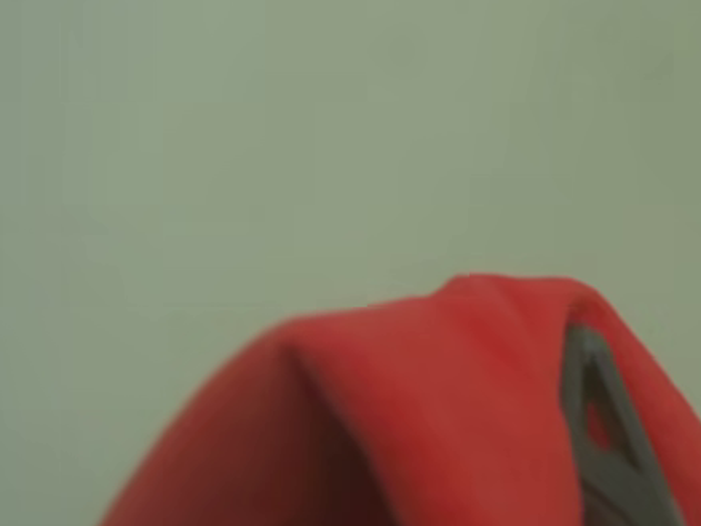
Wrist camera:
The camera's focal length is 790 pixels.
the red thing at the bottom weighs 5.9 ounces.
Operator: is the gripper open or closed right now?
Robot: can't tell from this view
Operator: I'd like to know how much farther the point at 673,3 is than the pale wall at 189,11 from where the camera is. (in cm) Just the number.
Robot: 10.5
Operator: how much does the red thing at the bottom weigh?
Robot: 5.9 ounces
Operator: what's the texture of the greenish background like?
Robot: smooth and plain
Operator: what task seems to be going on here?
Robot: unclear, maybe handling something red
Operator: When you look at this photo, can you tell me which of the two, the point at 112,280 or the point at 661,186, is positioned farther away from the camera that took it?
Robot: point at 661,186
